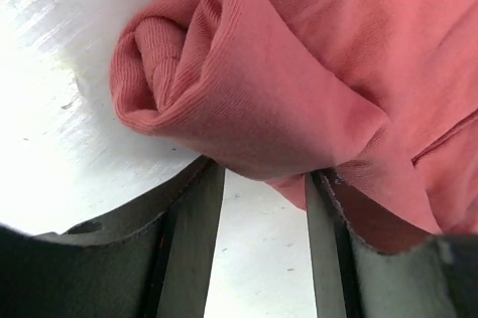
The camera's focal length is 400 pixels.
I need the distance from the fingertips to the cloth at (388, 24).

approx. 6.6 centimetres

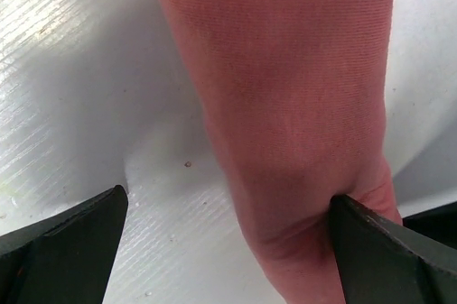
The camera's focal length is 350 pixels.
I need the distance from the fingertips to the cloth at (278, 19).

approx. 7.5 centimetres

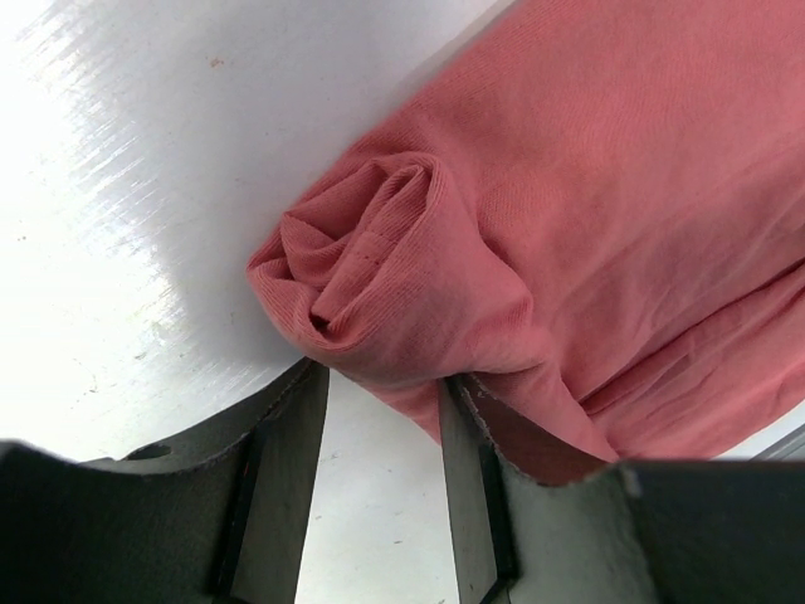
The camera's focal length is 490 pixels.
I need the distance from the fingertips to the cloth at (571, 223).

approx. 7.0 centimetres

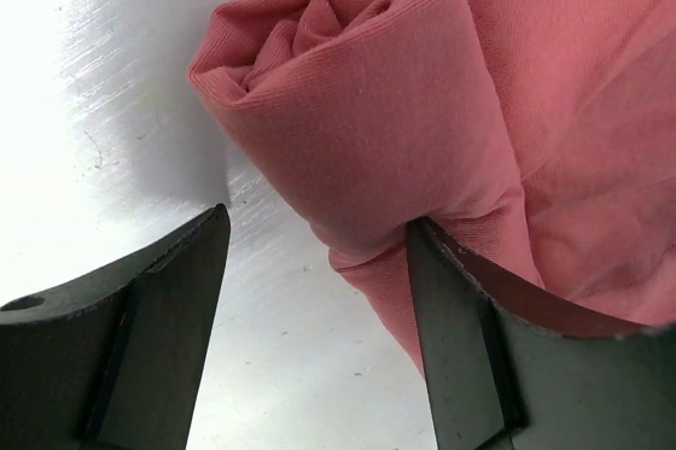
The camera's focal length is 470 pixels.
I need the distance from the fingertips to the cloth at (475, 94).

approx. 6.2 centimetres

